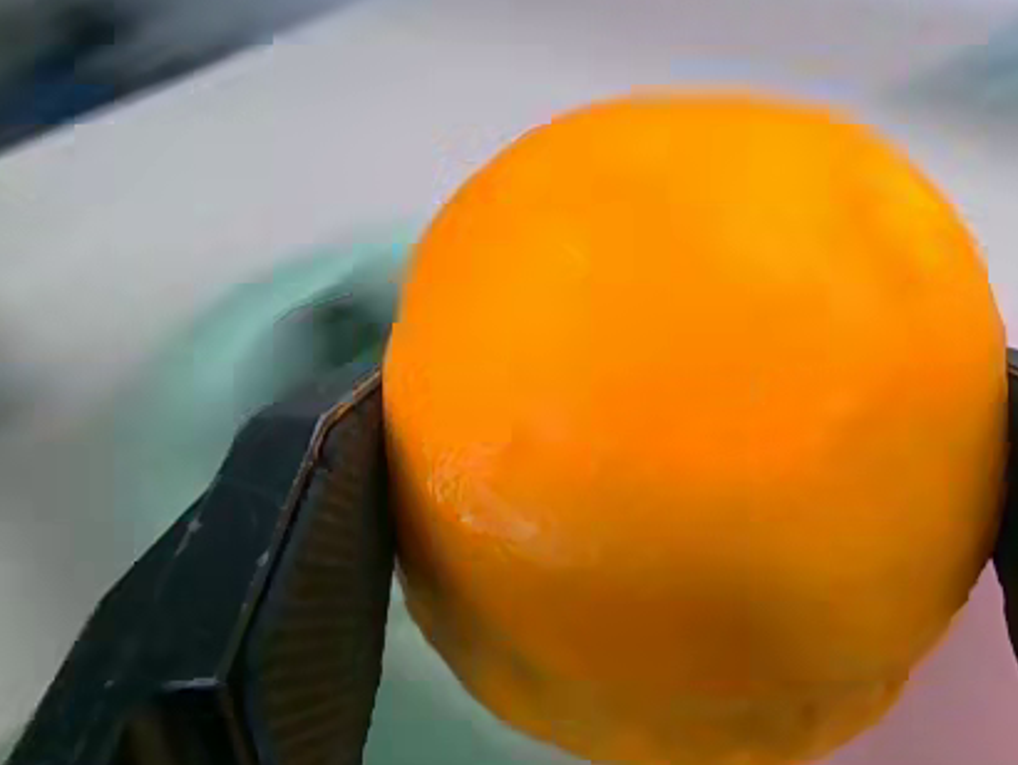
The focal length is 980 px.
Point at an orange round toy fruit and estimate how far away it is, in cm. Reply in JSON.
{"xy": [693, 373], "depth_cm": 7.5}
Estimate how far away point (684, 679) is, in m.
0.07
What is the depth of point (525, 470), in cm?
7.6
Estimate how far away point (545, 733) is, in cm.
8.6
